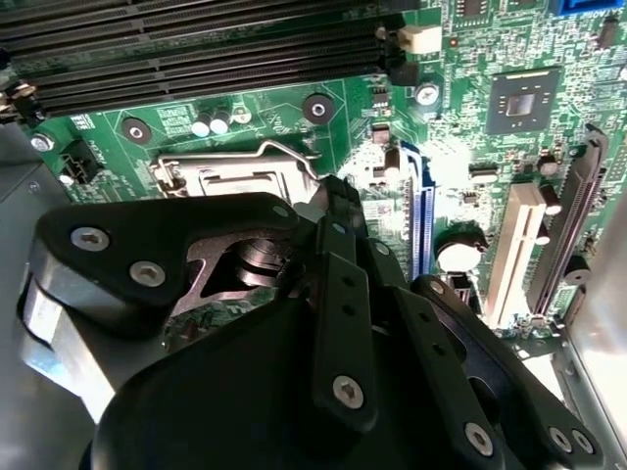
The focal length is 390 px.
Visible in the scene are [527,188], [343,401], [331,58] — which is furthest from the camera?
[527,188]

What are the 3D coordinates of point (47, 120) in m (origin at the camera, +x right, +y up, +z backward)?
(-0.105, 0.045, -0.153)

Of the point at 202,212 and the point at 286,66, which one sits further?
the point at 286,66

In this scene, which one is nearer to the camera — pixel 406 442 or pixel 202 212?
pixel 406 442

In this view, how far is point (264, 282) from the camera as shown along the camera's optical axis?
0.110 metres

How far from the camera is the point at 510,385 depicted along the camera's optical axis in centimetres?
9.3

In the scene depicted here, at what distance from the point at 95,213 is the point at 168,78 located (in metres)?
0.072

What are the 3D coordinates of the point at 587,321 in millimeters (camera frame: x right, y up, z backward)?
(142, -46, -198)

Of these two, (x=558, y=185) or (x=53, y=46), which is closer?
(x=53, y=46)

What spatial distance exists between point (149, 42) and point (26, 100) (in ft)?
0.173

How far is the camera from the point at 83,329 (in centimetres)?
7.0

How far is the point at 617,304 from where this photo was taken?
175mm

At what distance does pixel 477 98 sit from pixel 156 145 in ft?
0.403

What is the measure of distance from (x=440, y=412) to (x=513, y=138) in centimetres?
11.1

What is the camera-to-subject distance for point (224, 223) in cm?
9.9

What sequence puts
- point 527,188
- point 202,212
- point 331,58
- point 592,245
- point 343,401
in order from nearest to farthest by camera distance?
point 343,401 < point 202,212 < point 331,58 < point 527,188 < point 592,245

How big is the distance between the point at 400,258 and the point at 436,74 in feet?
0.293

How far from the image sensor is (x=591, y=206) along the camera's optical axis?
0.147 meters

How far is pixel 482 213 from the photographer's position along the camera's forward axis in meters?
0.166

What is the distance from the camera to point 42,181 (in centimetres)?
17.5

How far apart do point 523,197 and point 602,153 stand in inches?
1.12

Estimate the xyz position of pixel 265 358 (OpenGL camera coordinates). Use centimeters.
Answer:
(-0.9, -2.3, -7.2)

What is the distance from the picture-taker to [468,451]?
0.204 feet
